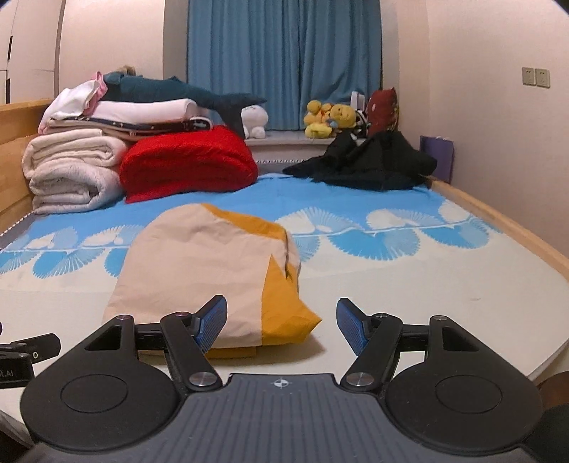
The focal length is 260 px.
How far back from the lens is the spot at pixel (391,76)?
Maybe 145 cm.

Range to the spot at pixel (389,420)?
Roughly 4 cm.

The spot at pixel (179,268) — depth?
Its depth is about 40 cm.

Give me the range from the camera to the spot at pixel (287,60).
Approximately 185 cm.

